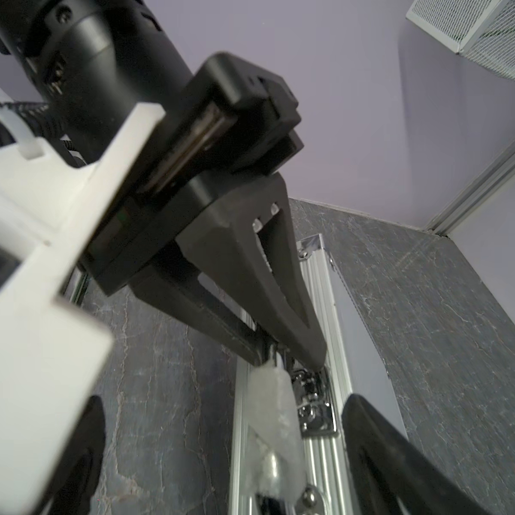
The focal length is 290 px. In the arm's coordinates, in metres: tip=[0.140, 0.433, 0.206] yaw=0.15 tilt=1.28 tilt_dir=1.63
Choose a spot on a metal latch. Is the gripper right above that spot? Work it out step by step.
Metal latch: pixel (310, 383)
Spot straight below the gripper: (152, 503)
Gap right in the image ≈ 0.038 m
Gap up in the image ≈ 0.017 m
Image right, in the arm's axes = (cos(yaw), sin(yaw)) = (cos(0.15), sin(0.15)) = (0.989, 0.149)
Image up, in the arm's axes = (-sin(yaw), cos(yaw)) = (-0.149, 0.989)
Move = gap right × image right + gap up × image up = 0.038 × (0.989, 0.149) + 0.017 × (-0.149, 0.989) = (0.035, 0.022) m
Target = tip + move = (0.140, 0.433) + (0.035, 0.022) = (0.175, 0.455) m
Length of the move = √(0.035² + 0.022²) = 0.041 m
Lined up (within 0.02 m)? 0.041 ≥ 0.02, so no
